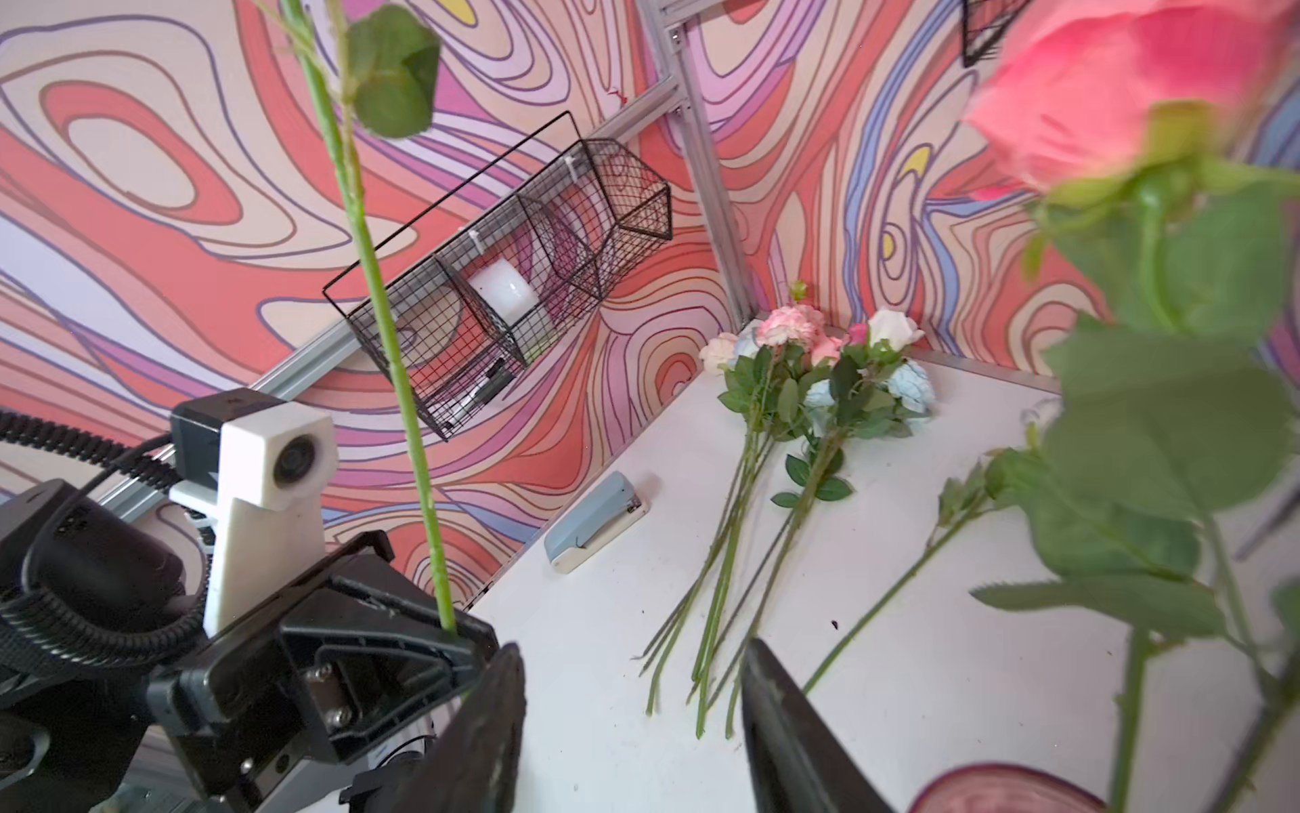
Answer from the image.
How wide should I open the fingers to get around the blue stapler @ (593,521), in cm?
The blue stapler @ (593,521): about 6.7 centimeters.
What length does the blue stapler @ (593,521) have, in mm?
My estimate is 142 millimeters.
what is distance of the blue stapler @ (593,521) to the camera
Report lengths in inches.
The camera is 24.0 inches from the blue stapler @ (593,521).
